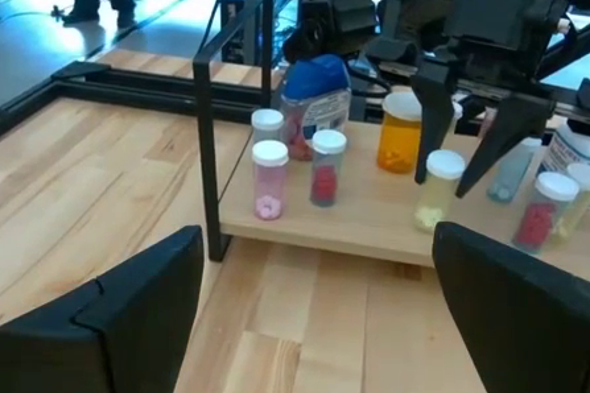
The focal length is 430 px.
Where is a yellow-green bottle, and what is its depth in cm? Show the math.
Location: (433, 207)
Endpoints: (421, 228), (451, 149)
Size in the image = sqrt((451 - 421)**2 + (228 - 149)**2) = 85 px
Actual size ~ 6.8 cm
Distance = focal length * actual size / size in the image = 430 * 6.8 / 85 = 34.4 cm
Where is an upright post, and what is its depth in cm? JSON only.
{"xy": [206, 125], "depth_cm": 29.2}
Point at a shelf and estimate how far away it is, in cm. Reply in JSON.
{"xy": [354, 227], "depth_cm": 34.4}
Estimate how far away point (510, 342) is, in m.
0.08
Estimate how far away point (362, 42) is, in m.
0.46
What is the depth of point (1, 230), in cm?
38.5
